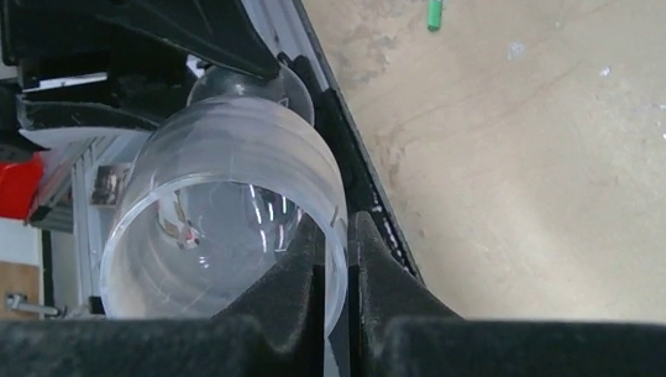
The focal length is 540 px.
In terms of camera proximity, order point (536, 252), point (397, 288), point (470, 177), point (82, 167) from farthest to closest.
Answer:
point (82, 167)
point (470, 177)
point (536, 252)
point (397, 288)

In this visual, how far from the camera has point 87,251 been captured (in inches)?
35.69

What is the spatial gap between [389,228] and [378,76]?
170 millimetres

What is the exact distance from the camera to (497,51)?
48.8 centimetres

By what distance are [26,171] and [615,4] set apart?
1.214m

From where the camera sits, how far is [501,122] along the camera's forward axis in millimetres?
471

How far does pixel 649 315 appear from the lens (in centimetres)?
36.6

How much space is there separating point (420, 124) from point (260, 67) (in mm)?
294

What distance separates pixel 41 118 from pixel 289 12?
471 mm

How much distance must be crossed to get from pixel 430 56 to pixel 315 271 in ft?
1.553

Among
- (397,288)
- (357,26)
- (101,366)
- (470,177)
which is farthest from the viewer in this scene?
(357,26)

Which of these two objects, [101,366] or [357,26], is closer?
[101,366]

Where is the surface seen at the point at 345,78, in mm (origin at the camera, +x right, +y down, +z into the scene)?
(14, -127, 614)

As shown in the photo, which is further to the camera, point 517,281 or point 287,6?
point 287,6

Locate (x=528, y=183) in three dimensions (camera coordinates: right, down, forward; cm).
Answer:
(16.3, -0.4, 44.3)

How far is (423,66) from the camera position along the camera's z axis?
54.2cm

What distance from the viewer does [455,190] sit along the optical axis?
48.8cm

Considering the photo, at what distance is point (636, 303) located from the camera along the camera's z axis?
37.2cm

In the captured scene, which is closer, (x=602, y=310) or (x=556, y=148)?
(x=602, y=310)

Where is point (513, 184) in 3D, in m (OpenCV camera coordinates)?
(0.153, -0.003, 0.451)

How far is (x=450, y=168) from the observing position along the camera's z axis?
1.627 ft

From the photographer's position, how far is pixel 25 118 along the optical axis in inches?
11.22

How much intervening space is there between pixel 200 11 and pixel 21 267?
2756mm
